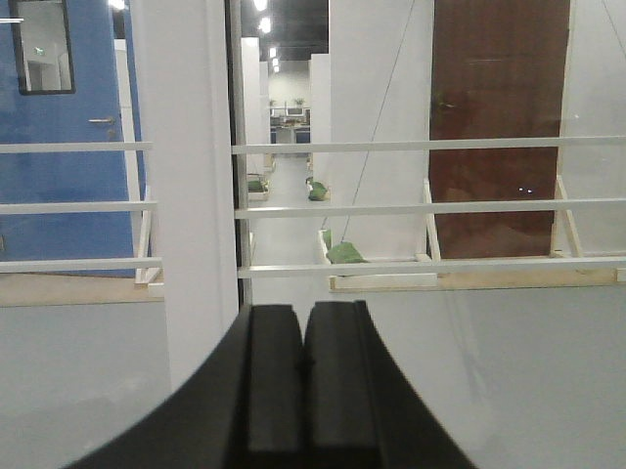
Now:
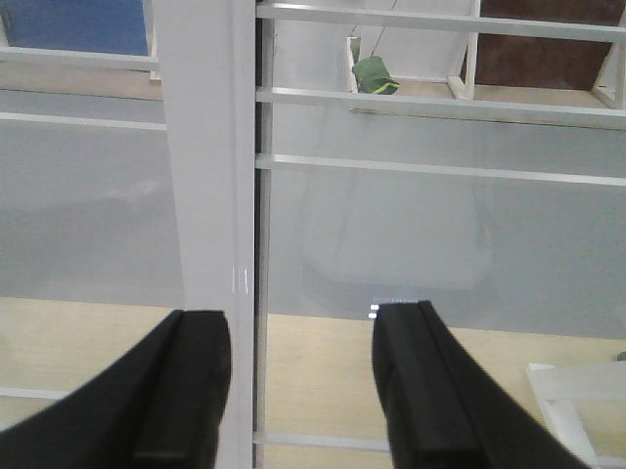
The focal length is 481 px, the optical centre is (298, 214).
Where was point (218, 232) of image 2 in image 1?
[204, 349]
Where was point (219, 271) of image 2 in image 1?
hidden
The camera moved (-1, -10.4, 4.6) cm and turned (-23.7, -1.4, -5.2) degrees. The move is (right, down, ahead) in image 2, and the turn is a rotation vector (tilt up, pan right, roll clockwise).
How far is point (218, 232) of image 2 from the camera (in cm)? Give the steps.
In image 1: (204, 349)
Lens distortion: small
Corrected for the turn = (204, 349) rotated by (23.7, 1.4, 5.2) degrees = (216, 138)
Parallax in y = 138 - 232 = -94 px
Pixels from centre = 138 - 214 = -76 px
Depth = (focal length × move down - pixels from centre × move ahead) / parallax = (481 × (-10.4) - (-76) × 4.6) / (-94) = (-5002.4 - (-349.6)) / (-94) = -4652.8 / (-94) = 49.5 cm
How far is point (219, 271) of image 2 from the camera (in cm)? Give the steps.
In image 1: hidden, so can't triangulate
Depth by eye ≈ 52.7 cm
